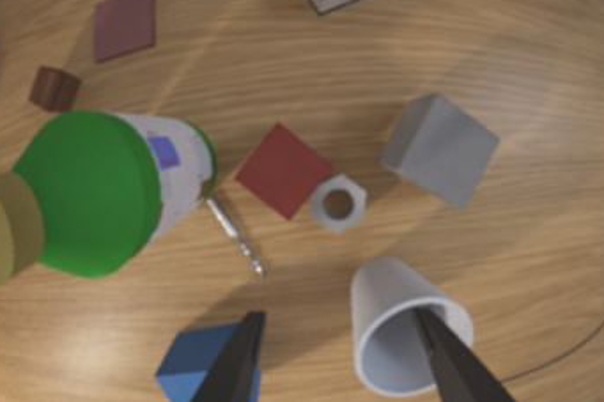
Q1. Tell me how to nudge the arm so it's aiming right at the cube seen at column 193, row 365.
[a] right: 90 mm, up: 70 mm
[b] left: 90 mm, up: 70 mm
[c] left: 90 mm, down: 70 mm
[d] right: 90 mm, down: 70 mm
A1. c

Q2. how much further does the gripper need to advance to be level with the cup seen at column 397, row 337
[a] 14 mm
[b] 22 mm
[c] 36 mm
[d] 57 mm
A2. d

Q3. how far left right up down to get on the bottle seen at column 85, row 195
[a] right: 80 mm, up: 61 mm
[b] right: 80 mm, down: 61 mm
[c] left: 80 mm, up: 61 mm
[d] left: 80 mm, down: 61 mm
A3. c

Q4. Report fingertip-to-cube seen at column 440, row 149 range.
[a] 99 mm
[b] 55 mm
A4. a

Q5. fingertips to the nut seen at column 339, row 218 under 50 mm?
[a] No
[b] Yes
A5. a

Q6. Right or left: which way to slide the gripper toward the cup seen at column 397, row 337?
[a] left
[b] right
A6. b

Q7. how far till the fingertips are even with the drill bit
[a] 165 mm
[b] 86 mm
A7. b

